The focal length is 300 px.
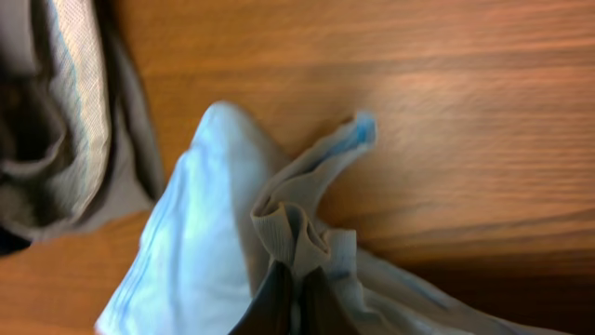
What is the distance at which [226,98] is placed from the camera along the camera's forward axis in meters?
0.215

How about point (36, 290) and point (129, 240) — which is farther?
point (36, 290)

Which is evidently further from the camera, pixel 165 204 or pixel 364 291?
pixel 165 204

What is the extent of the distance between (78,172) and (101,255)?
3.37 inches

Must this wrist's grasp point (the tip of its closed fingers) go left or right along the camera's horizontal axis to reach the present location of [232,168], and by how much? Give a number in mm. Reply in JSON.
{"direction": "left", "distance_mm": 46}

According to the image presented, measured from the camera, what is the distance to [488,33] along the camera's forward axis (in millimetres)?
182

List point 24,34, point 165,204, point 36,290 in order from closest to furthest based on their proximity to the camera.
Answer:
point 24,34, point 165,204, point 36,290

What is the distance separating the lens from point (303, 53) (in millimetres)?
202

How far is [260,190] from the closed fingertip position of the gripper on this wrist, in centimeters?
12.2

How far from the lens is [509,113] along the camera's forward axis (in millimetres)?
184

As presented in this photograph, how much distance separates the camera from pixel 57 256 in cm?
25.4

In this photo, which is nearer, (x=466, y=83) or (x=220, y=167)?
(x=466, y=83)

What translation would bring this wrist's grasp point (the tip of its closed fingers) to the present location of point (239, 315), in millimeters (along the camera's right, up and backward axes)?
(-44, -79, -134)

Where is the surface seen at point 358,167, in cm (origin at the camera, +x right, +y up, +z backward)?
(4.0, 0.0, -20.3)

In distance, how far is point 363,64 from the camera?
0.644ft

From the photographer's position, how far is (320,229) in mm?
210

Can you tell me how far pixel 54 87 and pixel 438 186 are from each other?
0.256 metres

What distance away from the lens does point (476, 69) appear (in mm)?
185

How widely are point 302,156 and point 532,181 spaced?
0.475 ft

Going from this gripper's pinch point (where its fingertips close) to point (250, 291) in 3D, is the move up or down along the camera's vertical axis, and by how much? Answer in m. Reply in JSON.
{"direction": "down", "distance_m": 0.059}

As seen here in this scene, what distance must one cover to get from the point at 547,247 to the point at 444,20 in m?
0.156

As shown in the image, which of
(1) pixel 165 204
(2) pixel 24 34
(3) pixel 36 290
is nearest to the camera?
(2) pixel 24 34

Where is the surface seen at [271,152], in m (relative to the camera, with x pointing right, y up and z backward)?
(-0.019, 0.011, -0.211)

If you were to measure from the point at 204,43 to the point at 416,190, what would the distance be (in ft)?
0.582

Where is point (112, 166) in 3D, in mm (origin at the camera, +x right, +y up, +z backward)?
(-124, 1, -201)

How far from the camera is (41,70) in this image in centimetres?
18.7

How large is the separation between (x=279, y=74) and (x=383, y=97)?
0.071 meters
